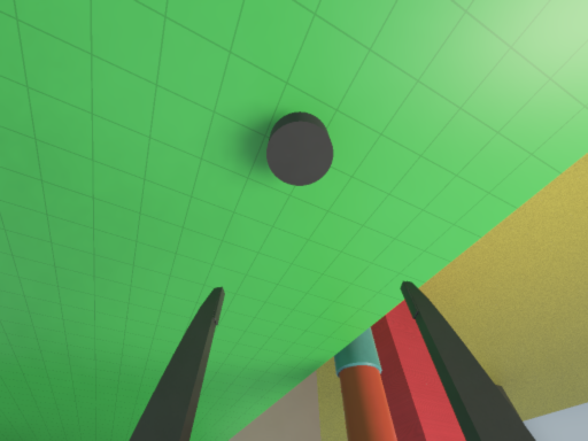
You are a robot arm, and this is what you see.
### Farther one, the cap at <299, 149> or the spot at <105, 209>?
the spot at <105, 209>

### How far is the spot at <561, 33> from where the picture was taken? (in cm) No need to be exact.
18 cm

### How much is the distance from the cap at <299, 149> to the spot at <188, 206>? (in cm) No need to be exact.
14 cm

